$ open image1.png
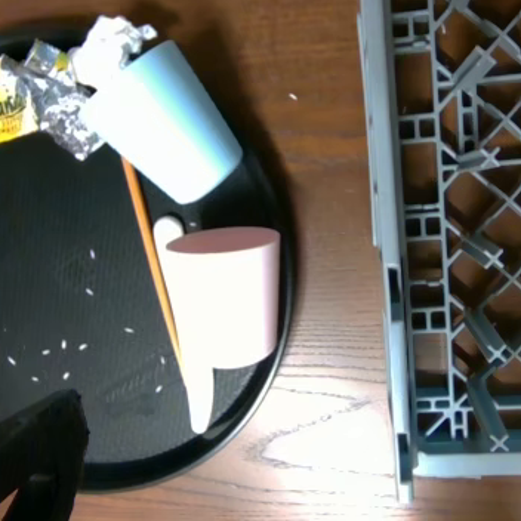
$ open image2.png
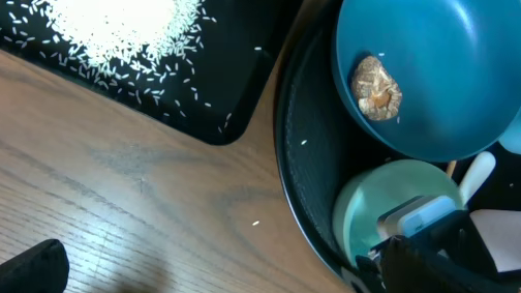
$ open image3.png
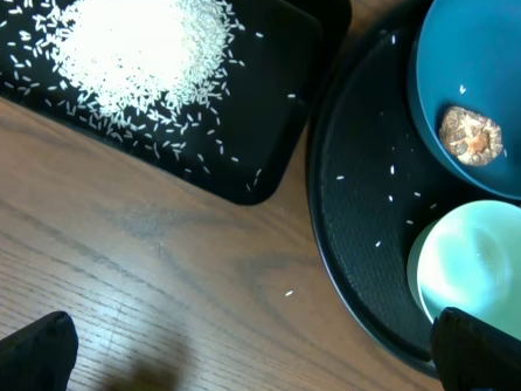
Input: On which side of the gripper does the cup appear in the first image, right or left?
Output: left
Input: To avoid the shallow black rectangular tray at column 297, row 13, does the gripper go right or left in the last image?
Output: left
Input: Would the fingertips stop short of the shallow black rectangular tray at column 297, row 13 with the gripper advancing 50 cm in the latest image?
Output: no
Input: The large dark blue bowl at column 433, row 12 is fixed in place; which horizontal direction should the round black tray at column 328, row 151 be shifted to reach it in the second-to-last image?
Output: right
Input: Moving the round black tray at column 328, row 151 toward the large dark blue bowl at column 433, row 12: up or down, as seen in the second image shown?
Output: up
